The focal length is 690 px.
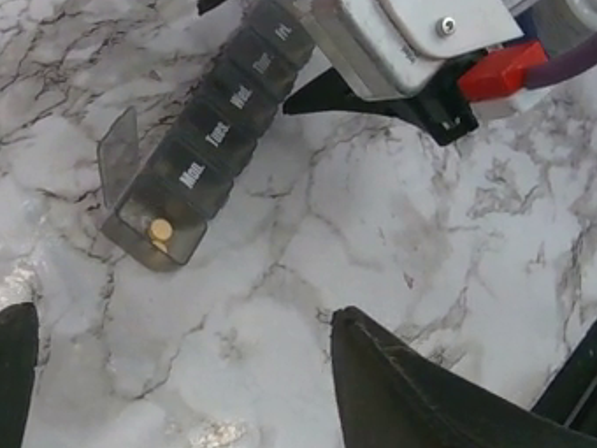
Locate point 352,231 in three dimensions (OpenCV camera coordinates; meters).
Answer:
(0.029, 0.004, 0.392)

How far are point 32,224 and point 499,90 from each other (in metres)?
0.189

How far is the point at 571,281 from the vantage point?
502 millimetres

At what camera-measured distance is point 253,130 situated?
343mm

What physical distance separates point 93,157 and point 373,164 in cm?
17.8

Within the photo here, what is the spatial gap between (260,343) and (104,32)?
17.2cm

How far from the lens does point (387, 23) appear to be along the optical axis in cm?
20.2

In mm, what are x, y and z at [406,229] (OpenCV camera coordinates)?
(63, 3, 420)

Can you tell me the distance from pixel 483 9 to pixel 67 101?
189 millimetres

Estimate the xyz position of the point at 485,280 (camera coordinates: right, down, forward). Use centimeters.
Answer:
(11.6, 3.5, 44.7)

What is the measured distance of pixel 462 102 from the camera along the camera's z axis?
0.707ft

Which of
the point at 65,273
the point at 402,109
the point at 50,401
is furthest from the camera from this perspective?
the point at 65,273

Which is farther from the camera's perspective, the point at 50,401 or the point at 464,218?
the point at 464,218

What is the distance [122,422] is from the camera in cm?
27.5

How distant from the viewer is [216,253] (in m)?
0.332

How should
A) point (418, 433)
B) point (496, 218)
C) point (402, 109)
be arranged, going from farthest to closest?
point (496, 218) > point (402, 109) > point (418, 433)

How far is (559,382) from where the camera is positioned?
45.8cm

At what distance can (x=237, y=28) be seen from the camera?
0.379 metres

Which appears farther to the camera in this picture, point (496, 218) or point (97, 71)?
point (496, 218)

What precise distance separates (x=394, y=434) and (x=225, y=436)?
21.7 cm

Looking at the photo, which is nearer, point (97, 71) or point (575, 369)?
point (97, 71)

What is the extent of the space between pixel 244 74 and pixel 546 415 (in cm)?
27.8

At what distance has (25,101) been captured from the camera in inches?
11.71
